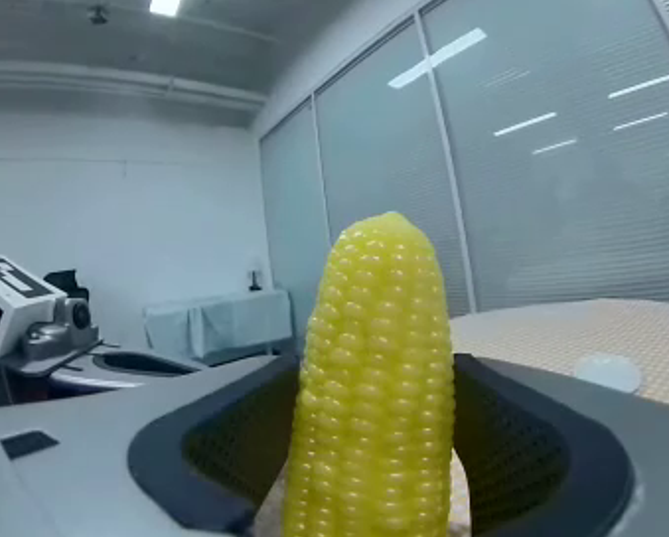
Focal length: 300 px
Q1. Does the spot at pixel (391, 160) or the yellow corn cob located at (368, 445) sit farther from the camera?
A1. the spot at pixel (391, 160)

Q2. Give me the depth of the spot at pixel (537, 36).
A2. 0.84 metres

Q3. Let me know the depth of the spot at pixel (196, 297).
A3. 2.85 metres

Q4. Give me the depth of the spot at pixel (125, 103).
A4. 2.37 metres

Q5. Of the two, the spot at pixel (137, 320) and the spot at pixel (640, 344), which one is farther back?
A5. the spot at pixel (137, 320)

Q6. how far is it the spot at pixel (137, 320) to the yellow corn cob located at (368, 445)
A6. 3.10 metres

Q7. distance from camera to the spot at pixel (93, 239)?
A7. 2.35 metres

